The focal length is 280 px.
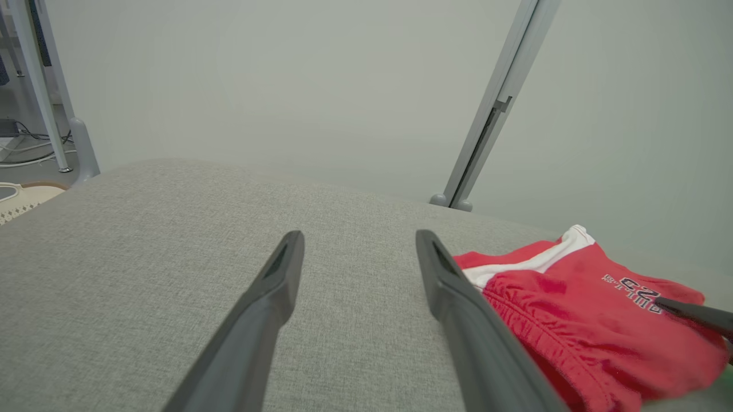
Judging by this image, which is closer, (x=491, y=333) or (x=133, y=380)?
(x=491, y=333)

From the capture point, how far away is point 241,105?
65.6cm

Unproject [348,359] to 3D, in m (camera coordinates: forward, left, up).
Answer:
(0.182, 0.012, -0.092)

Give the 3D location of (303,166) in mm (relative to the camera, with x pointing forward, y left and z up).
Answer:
(735, 166, 136)

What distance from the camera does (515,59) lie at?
0.57 metres

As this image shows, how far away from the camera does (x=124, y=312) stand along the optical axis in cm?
18.1

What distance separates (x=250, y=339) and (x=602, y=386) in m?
0.20

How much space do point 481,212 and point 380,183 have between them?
28.7 cm

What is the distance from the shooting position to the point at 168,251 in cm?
23.1

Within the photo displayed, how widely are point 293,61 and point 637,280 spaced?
686mm

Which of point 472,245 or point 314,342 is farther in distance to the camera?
point 472,245

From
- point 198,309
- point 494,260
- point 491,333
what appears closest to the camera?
point 491,333

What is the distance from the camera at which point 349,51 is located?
23.01 inches

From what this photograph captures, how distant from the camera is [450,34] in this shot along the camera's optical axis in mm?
555

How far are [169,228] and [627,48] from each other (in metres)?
0.84

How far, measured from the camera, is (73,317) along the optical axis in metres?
0.17

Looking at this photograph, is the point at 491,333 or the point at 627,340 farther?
the point at 627,340

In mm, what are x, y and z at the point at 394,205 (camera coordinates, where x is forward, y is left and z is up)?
(386, -37, 19)

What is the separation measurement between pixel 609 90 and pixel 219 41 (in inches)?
33.02

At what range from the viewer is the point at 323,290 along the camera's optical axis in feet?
0.74

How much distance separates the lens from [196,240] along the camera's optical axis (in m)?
0.25

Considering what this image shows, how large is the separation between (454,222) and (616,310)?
0.19m

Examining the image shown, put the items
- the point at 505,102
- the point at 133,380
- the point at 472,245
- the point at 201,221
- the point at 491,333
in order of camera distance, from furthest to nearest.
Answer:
1. the point at 505,102
2. the point at 472,245
3. the point at 201,221
4. the point at 133,380
5. the point at 491,333
